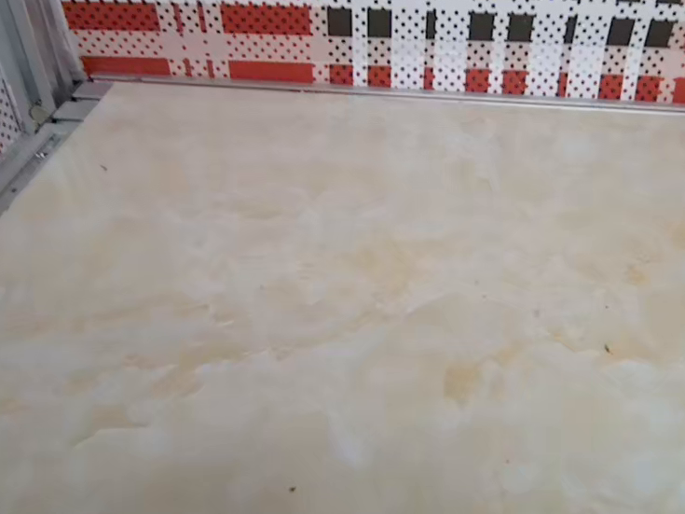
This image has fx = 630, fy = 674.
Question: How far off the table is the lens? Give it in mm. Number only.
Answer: 217

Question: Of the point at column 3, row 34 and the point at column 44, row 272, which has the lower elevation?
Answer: point at column 44, row 272

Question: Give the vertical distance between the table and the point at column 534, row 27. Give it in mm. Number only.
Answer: 31

